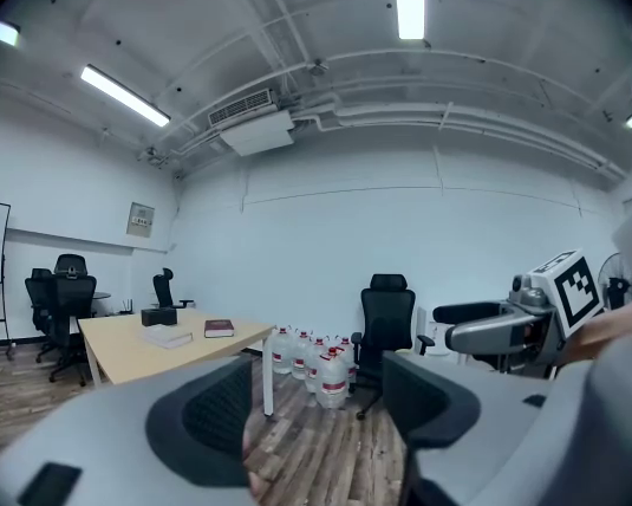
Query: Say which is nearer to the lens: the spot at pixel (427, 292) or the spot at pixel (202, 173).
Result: spot at pixel (427, 292)
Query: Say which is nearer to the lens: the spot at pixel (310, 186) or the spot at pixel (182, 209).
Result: spot at pixel (310, 186)
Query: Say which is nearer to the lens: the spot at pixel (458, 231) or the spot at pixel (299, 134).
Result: spot at pixel (458, 231)
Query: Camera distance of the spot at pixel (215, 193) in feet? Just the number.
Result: 8.9
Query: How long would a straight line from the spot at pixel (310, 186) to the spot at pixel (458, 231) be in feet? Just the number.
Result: 5.9
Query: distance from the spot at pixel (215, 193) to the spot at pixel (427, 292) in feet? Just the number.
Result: 10.9
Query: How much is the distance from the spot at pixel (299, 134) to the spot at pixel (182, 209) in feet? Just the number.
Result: 8.4
